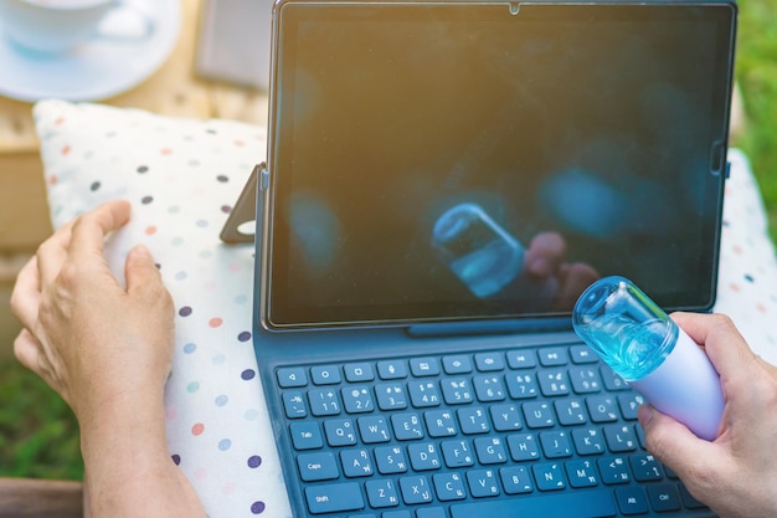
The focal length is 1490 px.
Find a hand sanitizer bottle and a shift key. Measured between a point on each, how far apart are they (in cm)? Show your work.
Hand sanitizer bottle: at (651, 353), depth ≈ 73.5 cm
Shift key: at (334, 497), depth ≈ 77.6 cm
Gap across the image ≈ 17.6 cm
Depth gap = 77.6 - 73.5 = 4.1 cm
Straight-line distance = √(gap across the image² + depth gap²) = √(17.6² + 4.1²) = 18.1 cm
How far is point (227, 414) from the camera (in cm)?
80.7
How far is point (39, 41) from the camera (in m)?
1.003
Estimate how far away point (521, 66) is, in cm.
83.1
